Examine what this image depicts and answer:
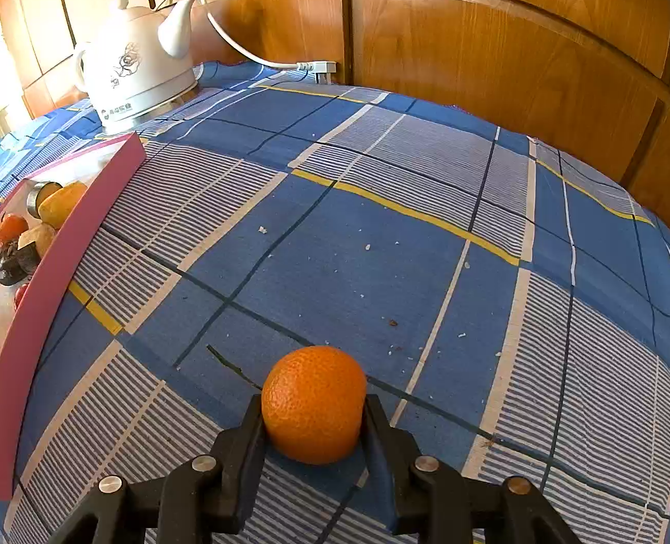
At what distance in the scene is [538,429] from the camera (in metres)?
0.111

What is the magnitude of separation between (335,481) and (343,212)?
0.150 meters

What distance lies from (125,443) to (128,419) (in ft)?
0.038

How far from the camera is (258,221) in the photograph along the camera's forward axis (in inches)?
7.48

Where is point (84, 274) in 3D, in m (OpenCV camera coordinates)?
(-0.162, -0.005, 0.160)

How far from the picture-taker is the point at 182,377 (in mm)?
124

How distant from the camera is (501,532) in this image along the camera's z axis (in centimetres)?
5.0

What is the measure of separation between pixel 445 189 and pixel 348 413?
7.03 inches

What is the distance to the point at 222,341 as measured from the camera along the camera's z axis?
0.451 ft

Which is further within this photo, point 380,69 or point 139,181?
point 380,69

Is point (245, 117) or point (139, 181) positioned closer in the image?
point (139, 181)

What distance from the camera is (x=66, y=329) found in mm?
134

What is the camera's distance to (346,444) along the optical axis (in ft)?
0.298

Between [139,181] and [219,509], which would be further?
[139,181]

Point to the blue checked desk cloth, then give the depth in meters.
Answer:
[372, 247], 0.177 meters

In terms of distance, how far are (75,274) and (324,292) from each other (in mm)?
168

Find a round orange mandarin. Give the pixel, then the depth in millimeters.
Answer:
(313, 403), 90 millimeters

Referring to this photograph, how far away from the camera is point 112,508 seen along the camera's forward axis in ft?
0.145

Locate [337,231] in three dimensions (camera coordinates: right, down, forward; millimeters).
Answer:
(1, -24, 185)
